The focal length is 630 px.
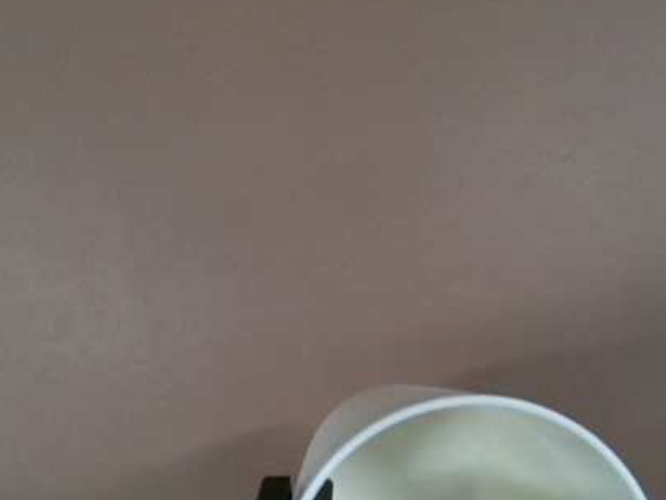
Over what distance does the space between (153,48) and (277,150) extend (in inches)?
2.93

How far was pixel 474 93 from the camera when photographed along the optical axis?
0.970 ft

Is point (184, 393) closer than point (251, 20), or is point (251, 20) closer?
point (184, 393)

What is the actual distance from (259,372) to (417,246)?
9.1 centimetres

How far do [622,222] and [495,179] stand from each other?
0.202 feet

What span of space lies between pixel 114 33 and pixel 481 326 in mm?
215

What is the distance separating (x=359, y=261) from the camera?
11.26 inches

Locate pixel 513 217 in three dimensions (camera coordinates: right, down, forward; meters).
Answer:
(0.082, -0.015, 0.289)

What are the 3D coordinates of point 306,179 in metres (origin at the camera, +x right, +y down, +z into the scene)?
(-0.012, -0.031, 0.290)

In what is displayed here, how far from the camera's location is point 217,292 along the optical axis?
28.4cm

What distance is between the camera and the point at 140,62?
296mm

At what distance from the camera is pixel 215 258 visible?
0.937ft

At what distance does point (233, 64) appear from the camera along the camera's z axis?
296 millimetres

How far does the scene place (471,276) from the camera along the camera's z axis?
11.25 inches

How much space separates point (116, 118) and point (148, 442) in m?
0.148

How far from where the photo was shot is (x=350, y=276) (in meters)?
0.285

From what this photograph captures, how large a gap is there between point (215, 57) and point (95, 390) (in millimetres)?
160

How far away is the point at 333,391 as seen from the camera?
27.9 cm

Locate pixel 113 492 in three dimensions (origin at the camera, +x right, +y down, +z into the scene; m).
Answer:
(-0.098, 0.108, 0.273)
